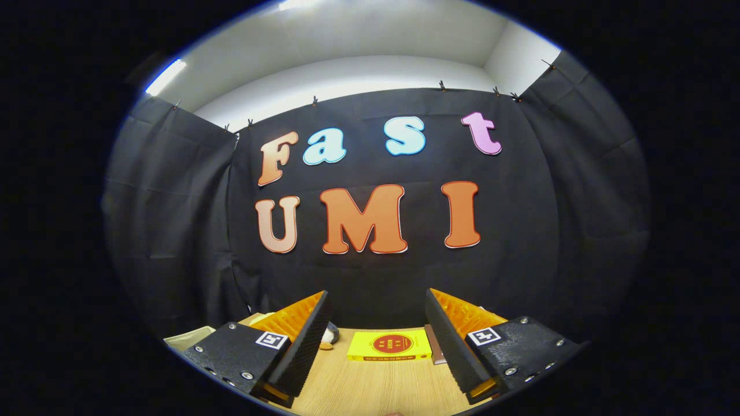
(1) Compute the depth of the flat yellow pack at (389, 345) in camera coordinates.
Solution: 49.1 cm
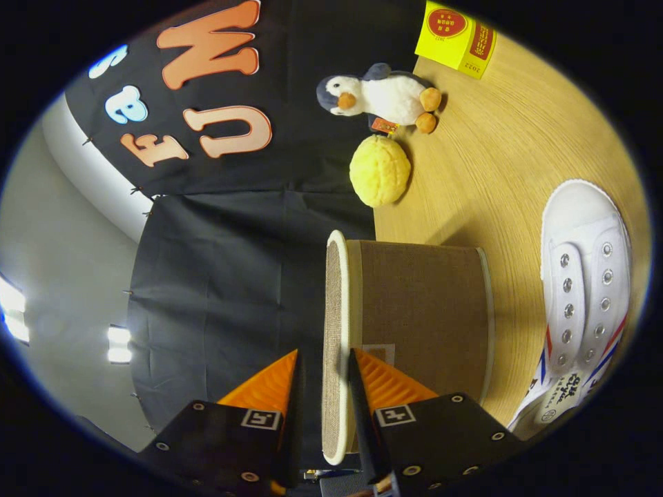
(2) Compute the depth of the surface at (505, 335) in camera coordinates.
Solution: 17.4 cm
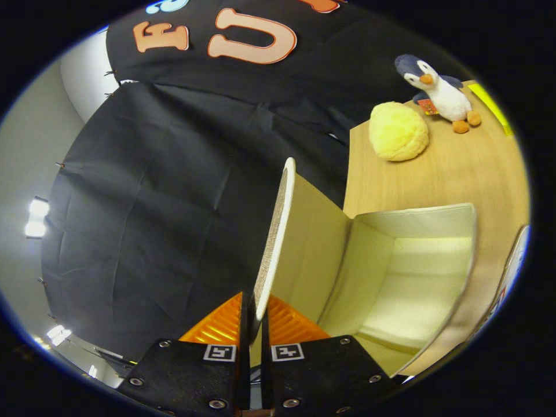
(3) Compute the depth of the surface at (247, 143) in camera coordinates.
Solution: 85.0 cm
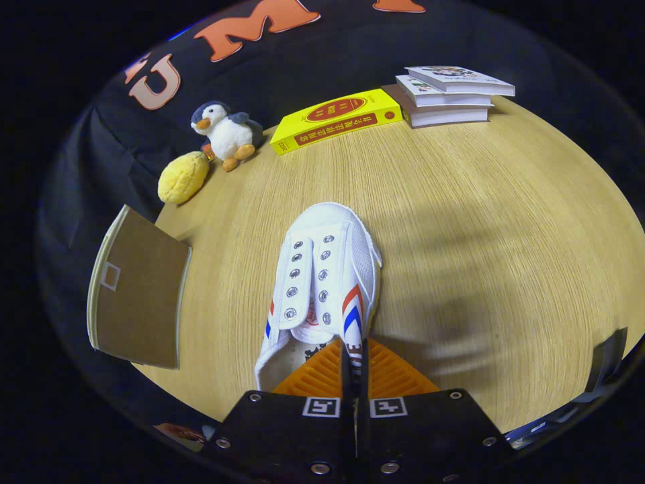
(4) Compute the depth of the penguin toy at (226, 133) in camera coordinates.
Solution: 44.3 cm
